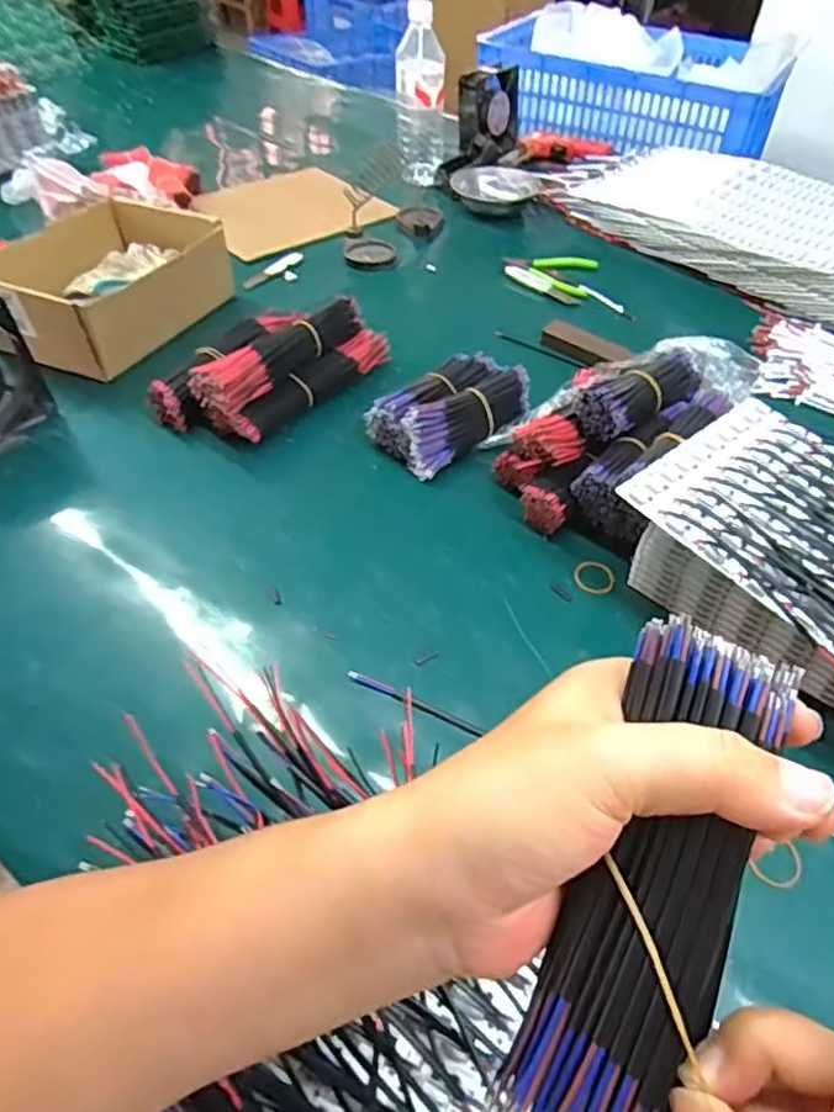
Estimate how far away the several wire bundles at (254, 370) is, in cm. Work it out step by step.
Edge pixels: (163, 427), (356, 302)
True size ≈ 22.7 cm
Size in the image = √((356 − 163)² + (427 − 302)²) = 230 px
Focal length ≈ 700 px
Distance = focal length × true size / size in the image = 700 × 22.7 / 230 = 69.1 cm
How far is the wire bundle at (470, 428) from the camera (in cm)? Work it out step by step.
Edge pixels: (407, 456), (526, 374)
True size ≈ 13.8 cm
Size in the image = √((526 − 407)² + (456 − 374)²) = 145 px
Distance = focal length × true size / size in the image = 700 × 13.8 / 145 = 66.6 cm
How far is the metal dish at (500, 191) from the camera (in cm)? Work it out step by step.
Edge pixels: (449, 185), (540, 185)
True size ≈ 13.7 cm
Size in the image = 540 − 449 = 91 px
Distance = focal length × true size / size in the image = 700 × 13.7 / 91 = 105.4 cm
